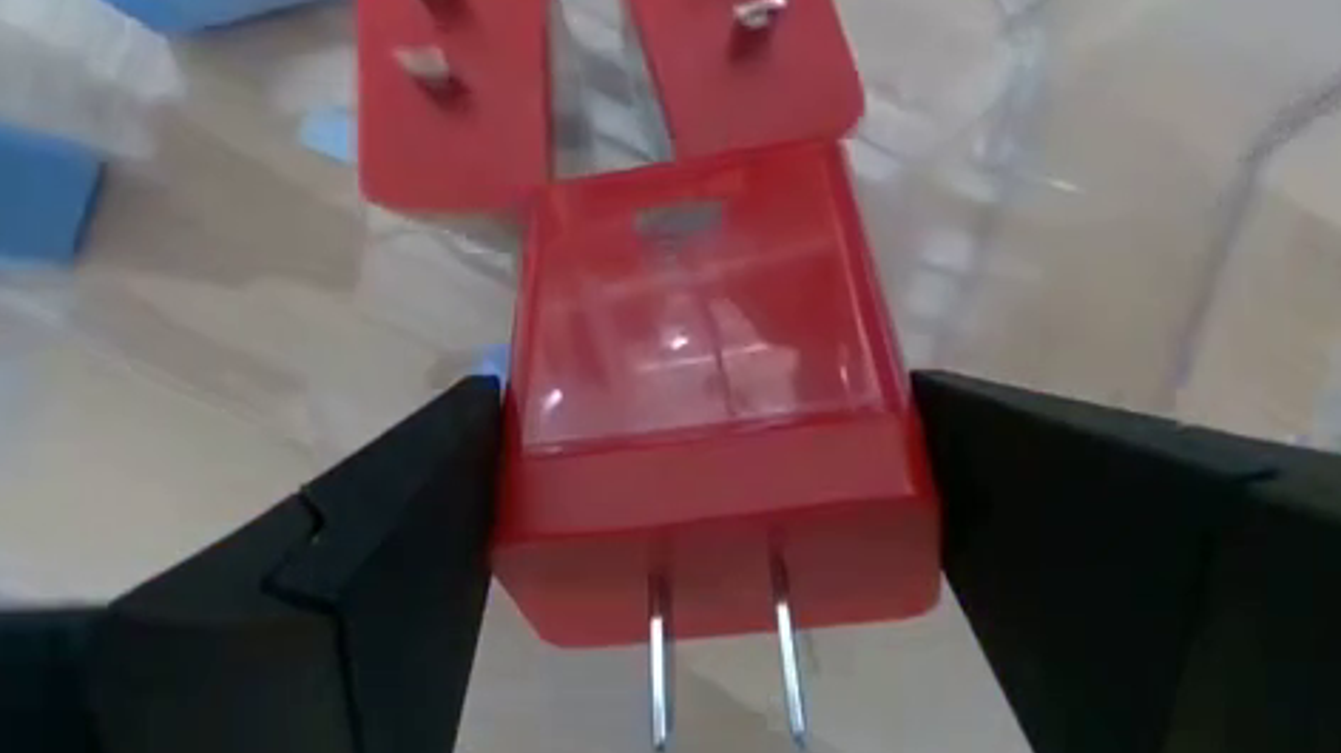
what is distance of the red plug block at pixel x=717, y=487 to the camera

9.1cm

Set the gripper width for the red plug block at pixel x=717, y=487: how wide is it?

4.2cm

